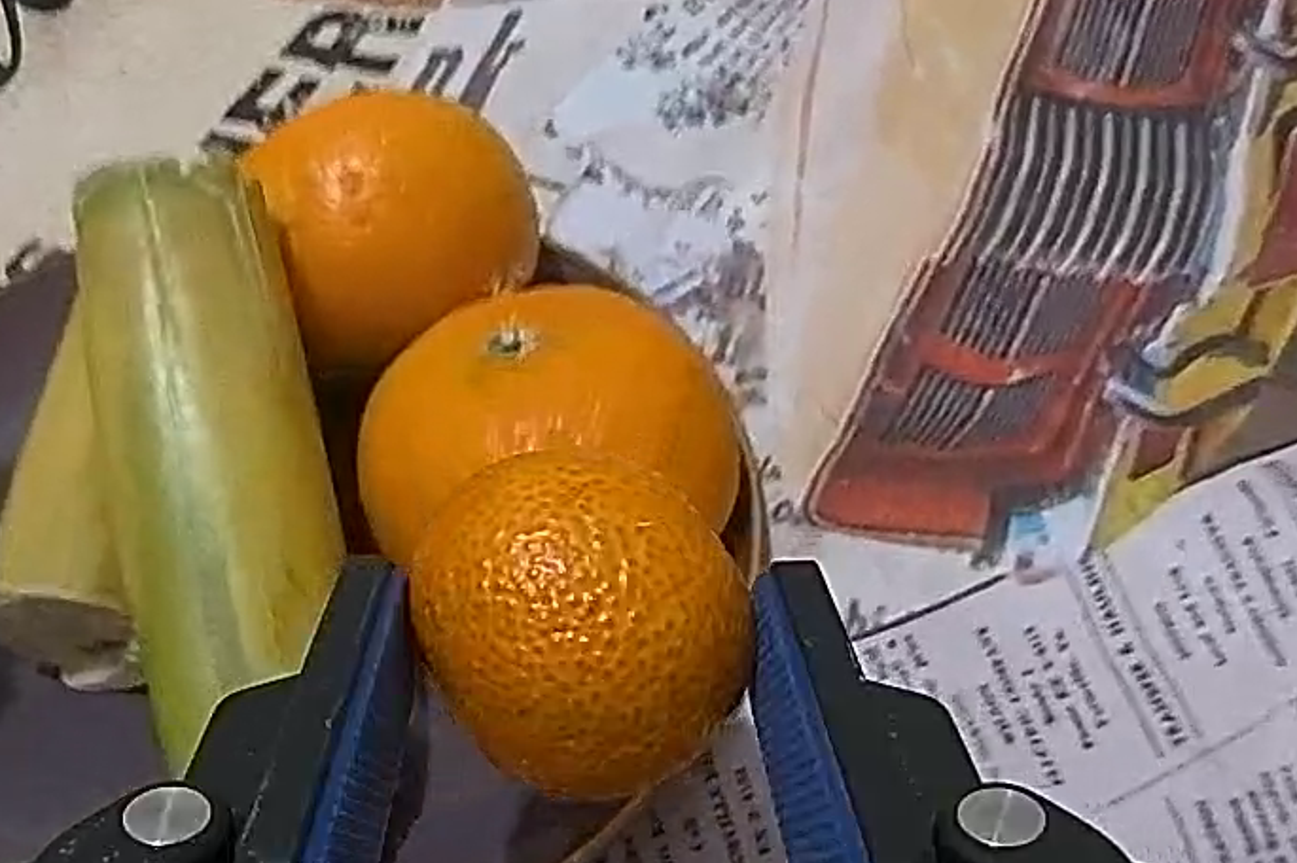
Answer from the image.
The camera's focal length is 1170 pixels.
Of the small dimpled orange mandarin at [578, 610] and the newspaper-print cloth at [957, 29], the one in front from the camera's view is the small dimpled orange mandarin.
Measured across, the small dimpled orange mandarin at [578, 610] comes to 3 cm.
